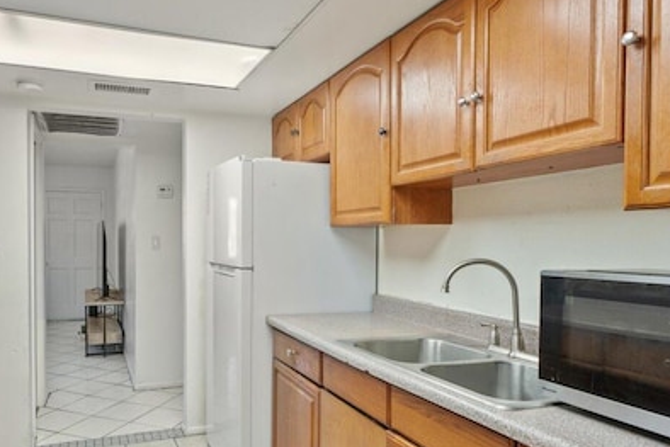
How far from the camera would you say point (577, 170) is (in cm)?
166

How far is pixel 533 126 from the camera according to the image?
55.2 inches

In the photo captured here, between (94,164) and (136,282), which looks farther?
(94,164)

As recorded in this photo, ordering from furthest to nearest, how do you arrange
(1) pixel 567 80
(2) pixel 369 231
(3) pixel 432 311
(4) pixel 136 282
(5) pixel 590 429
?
(4) pixel 136 282 → (2) pixel 369 231 → (3) pixel 432 311 → (1) pixel 567 80 → (5) pixel 590 429

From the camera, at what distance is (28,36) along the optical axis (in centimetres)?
195

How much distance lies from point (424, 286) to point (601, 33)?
4.17 ft

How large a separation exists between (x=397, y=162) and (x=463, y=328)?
0.70 meters

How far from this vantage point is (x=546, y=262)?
173 centimetres

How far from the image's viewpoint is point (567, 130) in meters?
1.32

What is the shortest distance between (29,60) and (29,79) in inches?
3.9

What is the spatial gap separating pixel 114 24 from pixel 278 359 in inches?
61.4

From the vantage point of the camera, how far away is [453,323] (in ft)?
6.74

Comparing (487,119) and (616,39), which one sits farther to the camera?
(487,119)

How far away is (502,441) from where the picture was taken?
111cm

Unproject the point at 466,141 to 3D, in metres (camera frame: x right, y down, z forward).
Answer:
(0.39, -0.25, 1.62)

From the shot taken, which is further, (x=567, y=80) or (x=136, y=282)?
(x=136, y=282)

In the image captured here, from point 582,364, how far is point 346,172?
1369 millimetres

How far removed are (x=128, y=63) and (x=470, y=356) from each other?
6.63 feet

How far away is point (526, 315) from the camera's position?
1.78 metres

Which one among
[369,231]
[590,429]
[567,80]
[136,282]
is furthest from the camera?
[136,282]

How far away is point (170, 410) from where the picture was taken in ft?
10.6

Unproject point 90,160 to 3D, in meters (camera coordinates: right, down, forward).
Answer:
(-2.96, -0.76, 5.61)

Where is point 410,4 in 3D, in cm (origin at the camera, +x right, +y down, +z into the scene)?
(24, -73, 173)
